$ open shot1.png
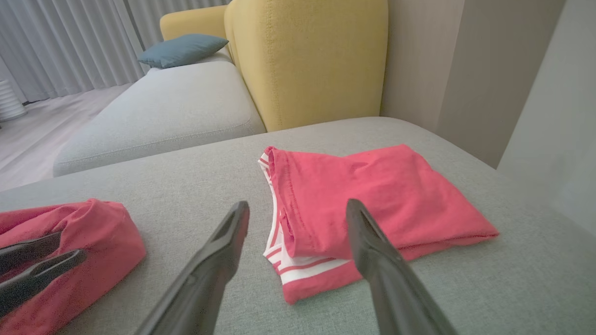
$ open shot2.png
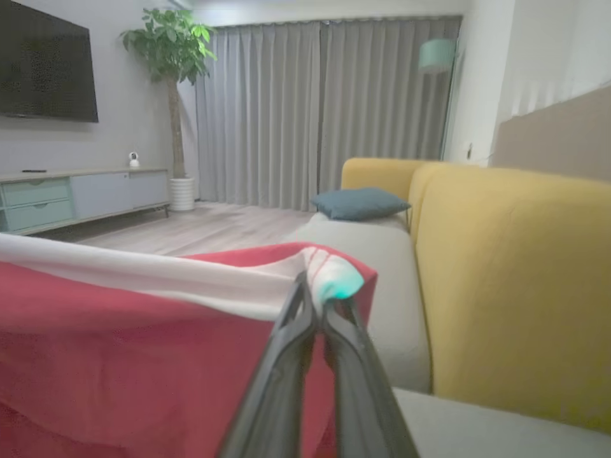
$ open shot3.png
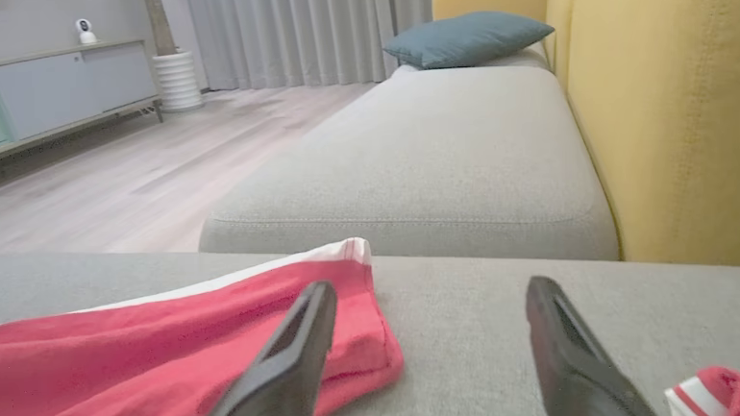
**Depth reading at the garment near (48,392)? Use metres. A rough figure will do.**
around 0.24 metres

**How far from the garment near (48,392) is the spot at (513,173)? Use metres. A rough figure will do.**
around 0.53 metres

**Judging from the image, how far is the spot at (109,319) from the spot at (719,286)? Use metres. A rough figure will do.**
around 0.41 metres

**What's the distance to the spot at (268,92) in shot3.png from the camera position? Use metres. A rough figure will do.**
around 3.89 metres

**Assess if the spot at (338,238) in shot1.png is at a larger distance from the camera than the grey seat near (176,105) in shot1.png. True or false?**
false

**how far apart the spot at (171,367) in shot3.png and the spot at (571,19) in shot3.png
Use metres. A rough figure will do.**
around 1.50 metres

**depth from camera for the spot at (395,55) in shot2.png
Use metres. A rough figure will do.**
around 3.43 metres

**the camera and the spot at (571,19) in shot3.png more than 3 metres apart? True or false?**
false

